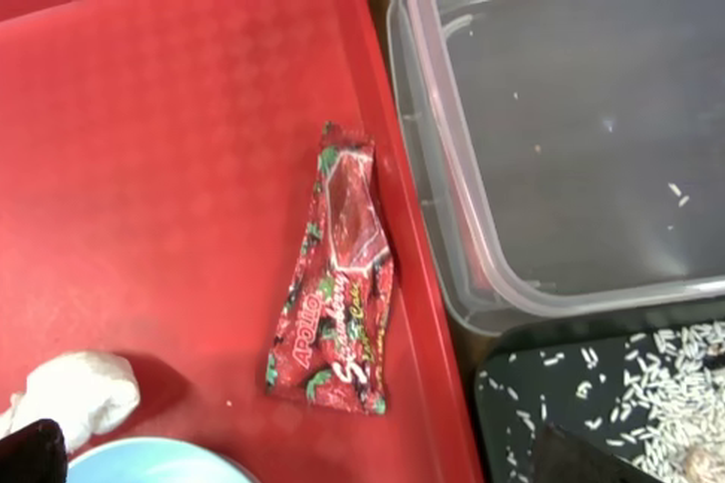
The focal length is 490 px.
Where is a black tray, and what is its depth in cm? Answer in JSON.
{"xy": [600, 391], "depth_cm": 21.1}
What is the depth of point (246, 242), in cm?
24.7
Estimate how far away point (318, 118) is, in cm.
25.5
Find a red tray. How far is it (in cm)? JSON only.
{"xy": [123, 149], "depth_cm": 26.8}
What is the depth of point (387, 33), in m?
0.251
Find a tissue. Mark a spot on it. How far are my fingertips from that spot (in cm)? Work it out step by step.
Where the fingertips would meet: at (295, 444), depth ≈ 9.5 cm
Tissue: at (70, 395), depth ≈ 20.9 cm
Ahead = object depth − fingertip depth = 20.9 − 9.5 = 11.4 cm
Right of the fingertips ≈ -9.8 cm
Down from the fingertips ≈ 2.1 cm
Distance = √(ahead² + right² + down²) = √(11.4² + (-9.8)² + 2.1²) = 15.2 cm
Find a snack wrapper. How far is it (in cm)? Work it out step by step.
Location: (339, 276)
Edge pixels: (324, 407), (348, 135)
Size in pixels = √((348 − 324)² + (407 − 135)²) = 273 px
Real size ≈ 13.1 cm
Depth = focal length × real size ÷ size in pixels = 490 × 13.1 ÷ 273 = 23.5 cm
